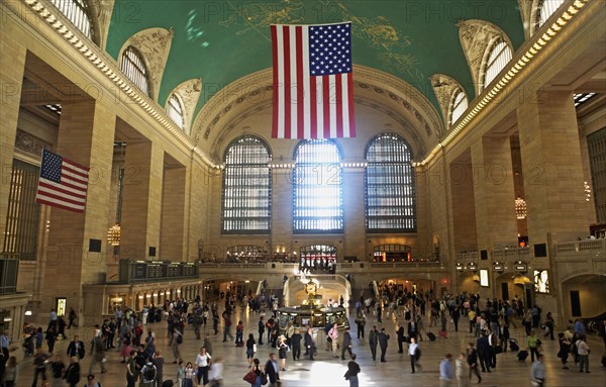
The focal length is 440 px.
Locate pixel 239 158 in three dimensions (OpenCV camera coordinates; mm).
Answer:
(-6362, -3563, 44375)

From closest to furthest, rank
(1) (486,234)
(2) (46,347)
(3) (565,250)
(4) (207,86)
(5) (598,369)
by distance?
(5) (598,369) → (2) (46,347) → (3) (565,250) → (1) (486,234) → (4) (207,86)

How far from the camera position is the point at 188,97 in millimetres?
33344

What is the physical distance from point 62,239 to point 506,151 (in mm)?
24776

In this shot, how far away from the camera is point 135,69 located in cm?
2586

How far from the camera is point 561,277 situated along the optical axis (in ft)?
59.2

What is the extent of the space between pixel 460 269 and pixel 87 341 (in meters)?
23.7

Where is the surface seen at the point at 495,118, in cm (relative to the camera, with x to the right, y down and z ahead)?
(1080, -420, 2472)

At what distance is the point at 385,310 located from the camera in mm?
26172

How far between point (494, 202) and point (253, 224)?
23864 mm

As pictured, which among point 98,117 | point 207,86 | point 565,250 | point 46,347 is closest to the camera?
point 46,347

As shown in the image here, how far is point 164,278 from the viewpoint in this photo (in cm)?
2572

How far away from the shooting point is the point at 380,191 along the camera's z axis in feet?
142

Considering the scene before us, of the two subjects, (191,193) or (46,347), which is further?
(191,193)

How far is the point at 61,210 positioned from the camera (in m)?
20.5

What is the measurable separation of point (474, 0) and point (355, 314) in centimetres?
1788

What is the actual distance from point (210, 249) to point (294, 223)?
330 inches

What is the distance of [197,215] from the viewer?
37.9 meters

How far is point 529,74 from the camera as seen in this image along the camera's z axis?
20344 mm

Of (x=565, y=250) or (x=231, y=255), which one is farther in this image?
(x=231, y=255)

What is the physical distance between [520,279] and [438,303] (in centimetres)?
629

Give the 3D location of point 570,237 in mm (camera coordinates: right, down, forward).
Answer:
(11358, 1889, 18719)
